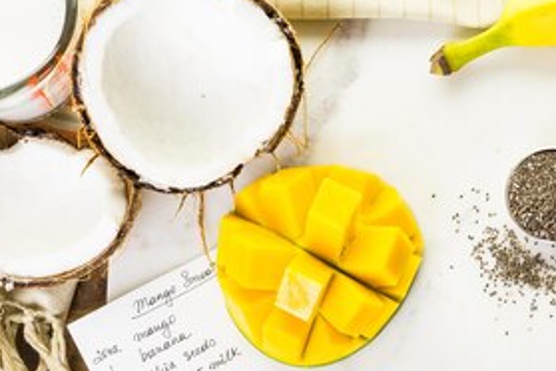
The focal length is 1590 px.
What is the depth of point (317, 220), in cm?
75.4
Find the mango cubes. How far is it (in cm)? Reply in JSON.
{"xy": [317, 262], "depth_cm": 76.3}
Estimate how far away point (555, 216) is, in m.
0.774
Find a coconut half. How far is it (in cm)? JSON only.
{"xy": [186, 78], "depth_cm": 77.6}
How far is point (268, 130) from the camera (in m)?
0.760
